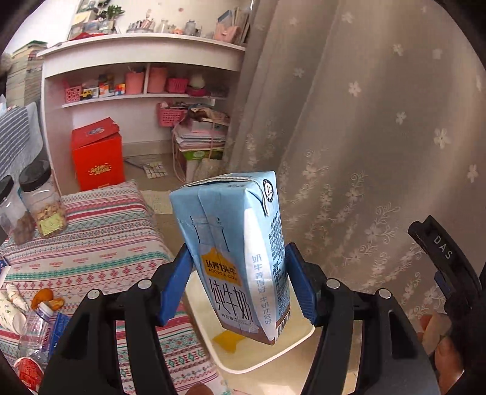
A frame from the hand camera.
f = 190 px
the light blue milk carton physical width	5.3cm
the light blue milk carton at column 230, row 243 to the red box at column 99, row 158 straight line	88.5cm
closer one (the red box, the light blue milk carton)	the light blue milk carton
distance from camera to the white bin	25.2cm
distance from camera to the patterned cover	32.2cm
